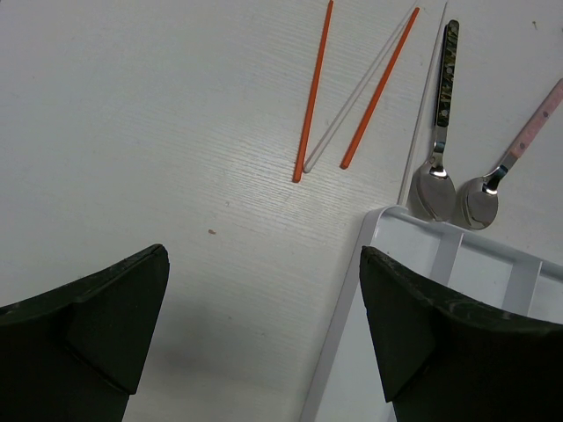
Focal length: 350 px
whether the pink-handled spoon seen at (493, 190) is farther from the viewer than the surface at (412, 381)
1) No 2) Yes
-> 2
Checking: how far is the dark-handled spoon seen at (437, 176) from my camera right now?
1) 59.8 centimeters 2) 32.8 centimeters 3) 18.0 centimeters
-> 2
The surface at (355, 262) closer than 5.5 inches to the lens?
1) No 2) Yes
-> 1
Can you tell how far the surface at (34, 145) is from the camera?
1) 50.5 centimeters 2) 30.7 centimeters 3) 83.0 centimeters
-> 2
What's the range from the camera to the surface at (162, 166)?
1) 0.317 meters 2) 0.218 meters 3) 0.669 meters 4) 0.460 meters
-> 1
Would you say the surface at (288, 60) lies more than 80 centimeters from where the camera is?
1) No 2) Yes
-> 1
